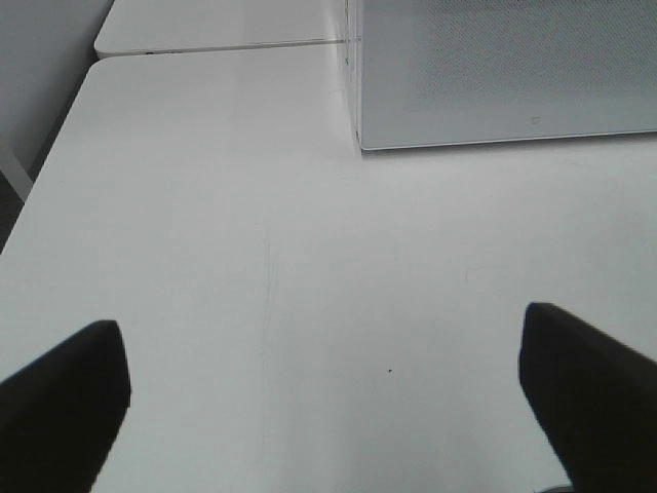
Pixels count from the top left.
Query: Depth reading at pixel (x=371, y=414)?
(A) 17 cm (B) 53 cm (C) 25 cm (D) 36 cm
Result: (D) 36 cm
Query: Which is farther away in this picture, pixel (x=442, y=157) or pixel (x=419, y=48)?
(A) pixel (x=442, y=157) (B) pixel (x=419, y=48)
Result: (A) pixel (x=442, y=157)
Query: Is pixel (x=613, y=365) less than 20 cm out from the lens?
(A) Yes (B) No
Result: (A) Yes
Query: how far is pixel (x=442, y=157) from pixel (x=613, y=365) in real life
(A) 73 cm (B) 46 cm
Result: (B) 46 cm
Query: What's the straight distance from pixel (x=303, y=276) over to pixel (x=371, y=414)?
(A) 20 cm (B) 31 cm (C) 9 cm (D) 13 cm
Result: (D) 13 cm
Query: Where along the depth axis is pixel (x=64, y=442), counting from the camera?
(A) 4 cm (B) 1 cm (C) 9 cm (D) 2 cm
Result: (C) 9 cm
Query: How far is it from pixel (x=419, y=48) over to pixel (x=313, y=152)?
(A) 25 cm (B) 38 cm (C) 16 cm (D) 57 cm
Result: (C) 16 cm
